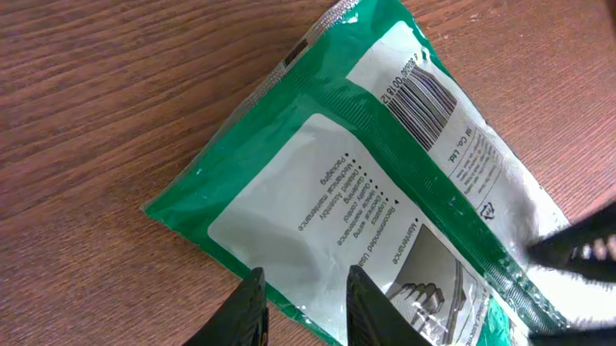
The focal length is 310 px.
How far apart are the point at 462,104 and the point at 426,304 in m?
0.096

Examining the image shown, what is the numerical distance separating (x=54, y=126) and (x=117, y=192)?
3.0cm

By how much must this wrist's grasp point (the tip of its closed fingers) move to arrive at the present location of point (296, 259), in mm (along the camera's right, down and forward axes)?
(-3, -6, 6)

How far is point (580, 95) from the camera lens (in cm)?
20.5

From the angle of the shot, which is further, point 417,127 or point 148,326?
point 417,127

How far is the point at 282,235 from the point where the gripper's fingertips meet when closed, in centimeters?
1.7

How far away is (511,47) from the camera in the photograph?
18.6 cm

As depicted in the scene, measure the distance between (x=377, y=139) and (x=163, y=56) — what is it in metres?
0.088

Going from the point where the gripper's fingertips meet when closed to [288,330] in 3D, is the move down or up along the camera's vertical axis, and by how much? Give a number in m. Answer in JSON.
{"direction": "down", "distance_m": 0.029}

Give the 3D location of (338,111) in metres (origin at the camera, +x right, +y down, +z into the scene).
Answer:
(0.011, -0.024, 0.119)

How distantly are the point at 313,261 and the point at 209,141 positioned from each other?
59mm

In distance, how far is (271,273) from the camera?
0.101 metres

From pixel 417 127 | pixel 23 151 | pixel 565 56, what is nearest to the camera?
pixel 23 151

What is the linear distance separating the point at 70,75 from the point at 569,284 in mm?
251

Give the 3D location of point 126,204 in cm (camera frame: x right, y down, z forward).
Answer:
(-6.4, 1.1, 10.9)

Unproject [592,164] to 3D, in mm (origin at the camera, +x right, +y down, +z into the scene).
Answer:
(185, -6, 202)

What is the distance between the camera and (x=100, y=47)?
0.364 ft

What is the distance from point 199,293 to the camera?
0.376 feet

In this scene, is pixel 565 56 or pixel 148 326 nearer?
pixel 148 326

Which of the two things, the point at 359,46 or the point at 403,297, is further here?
the point at 359,46

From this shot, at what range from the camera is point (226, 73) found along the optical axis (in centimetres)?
12.6

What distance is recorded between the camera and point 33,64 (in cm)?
10.4

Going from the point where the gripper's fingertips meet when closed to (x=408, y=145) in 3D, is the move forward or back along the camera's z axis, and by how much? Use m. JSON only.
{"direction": "forward", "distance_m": 0.031}

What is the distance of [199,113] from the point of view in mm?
121

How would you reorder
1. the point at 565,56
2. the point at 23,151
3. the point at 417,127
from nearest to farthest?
the point at 23,151
the point at 417,127
the point at 565,56

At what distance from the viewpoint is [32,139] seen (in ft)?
0.334

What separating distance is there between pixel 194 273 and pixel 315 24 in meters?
0.116
